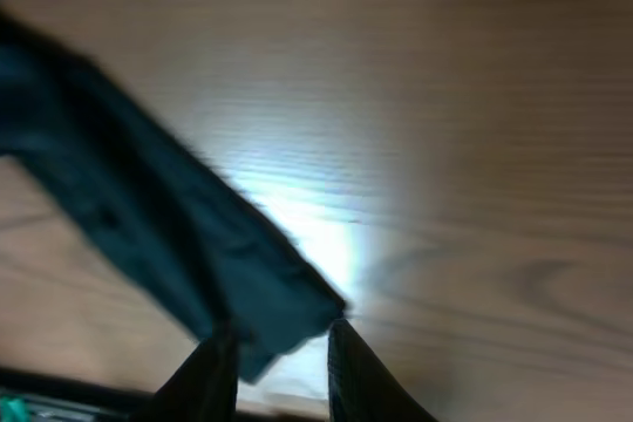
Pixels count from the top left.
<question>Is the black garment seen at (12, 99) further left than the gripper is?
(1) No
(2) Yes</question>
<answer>2</answer>
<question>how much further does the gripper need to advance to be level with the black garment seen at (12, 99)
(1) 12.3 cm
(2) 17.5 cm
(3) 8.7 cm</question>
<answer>2</answer>
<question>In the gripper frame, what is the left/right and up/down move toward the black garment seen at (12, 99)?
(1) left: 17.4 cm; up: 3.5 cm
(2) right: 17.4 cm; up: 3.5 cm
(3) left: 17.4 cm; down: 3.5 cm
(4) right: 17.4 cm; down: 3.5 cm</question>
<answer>1</answer>
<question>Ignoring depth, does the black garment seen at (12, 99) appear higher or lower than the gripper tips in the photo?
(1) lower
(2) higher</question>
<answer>2</answer>
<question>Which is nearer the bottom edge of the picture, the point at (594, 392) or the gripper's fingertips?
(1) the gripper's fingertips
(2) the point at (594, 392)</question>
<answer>2</answer>
